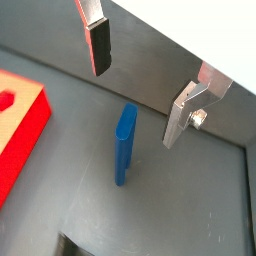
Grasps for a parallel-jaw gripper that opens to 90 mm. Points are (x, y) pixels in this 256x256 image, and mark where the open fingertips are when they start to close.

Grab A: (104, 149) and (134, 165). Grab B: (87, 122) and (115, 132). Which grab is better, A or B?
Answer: A

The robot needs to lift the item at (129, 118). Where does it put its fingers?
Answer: [[110, 133], [139, 146]]

